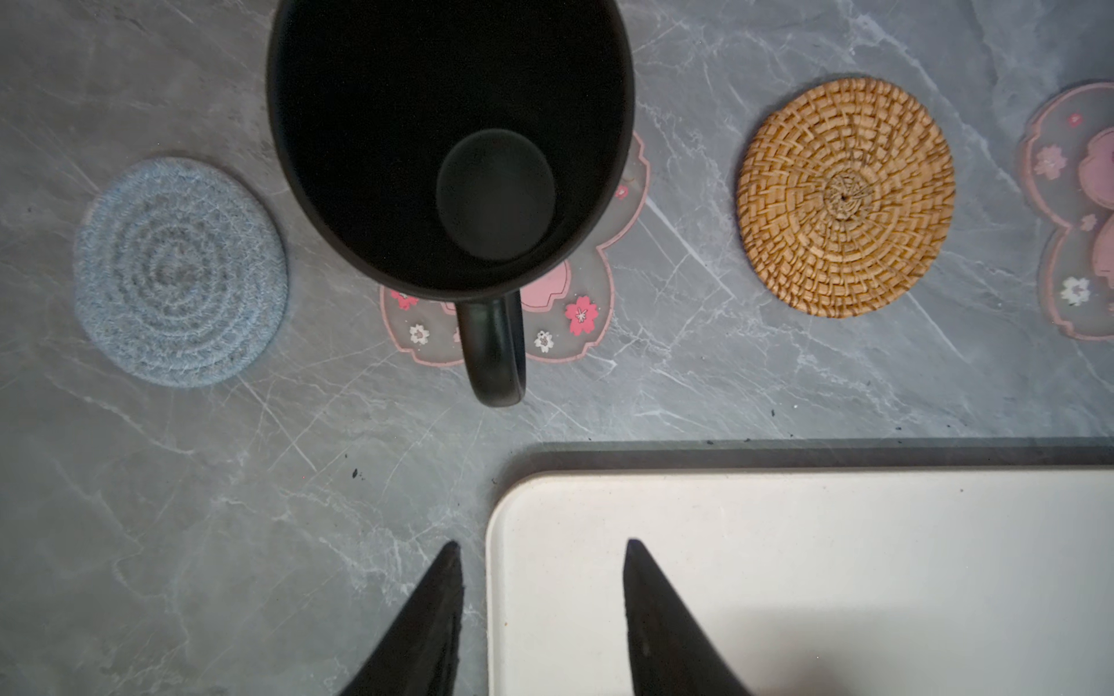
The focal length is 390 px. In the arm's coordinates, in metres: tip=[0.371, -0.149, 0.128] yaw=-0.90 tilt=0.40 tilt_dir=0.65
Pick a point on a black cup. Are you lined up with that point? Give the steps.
Black cup: at (454, 112)
Going straight down, the gripper lands at: (537, 427)
Error right in the image ≈ -0.035 m
Error up in the image ≈ 0.136 m
Image right, in the arm's axes = (cos(yaw), sin(yaw)) = (cos(-0.90), sin(-0.90)) = (0.622, -0.783)
Image up, in the arm's axes = (-sin(yaw), cos(yaw)) = (0.783, 0.622)
Move = error right × image right + error up × image up = -0.035 × (0.622, -0.783) + 0.136 × (0.783, 0.622) = (0.085, 0.112) m
New position = tip + move = (0.371, -0.149) + (0.085, 0.112) = (0.456, -0.037) m
Distance to move = √(0.085² + 0.112²) = 0.141 m
Lined up (within 0.02 m)? 0.141 ≥ 0.02, so no
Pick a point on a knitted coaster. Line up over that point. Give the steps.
Knitted coaster: at (845, 180)
Going straight down, the gripper lands at: (537, 427)
Error right in the image ≈ 0.152 m
Error up in the image ≈ 0.117 m
Image right, in the arm's axes = (cos(yaw), sin(yaw)) = (cos(-0.90), sin(-0.90)) = (0.622, -0.783)
Image up, in the arm's axes = (-sin(yaw), cos(yaw)) = (0.783, 0.622)
Move = error right × image right + error up × image up = 0.152 × (0.622, -0.783) + 0.117 × (0.783, 0.622) = (0.186, -0.046) m
New position = tip + move = (0.371, -0.149) + (0.186, -0.046) = (0.557, -0.195) m
Distance to move = √(0.186² + (-0.046)²) = 0.192 m
Lined up before moving (within 0.02 m)? 0.192 ≥ 0.02, so no
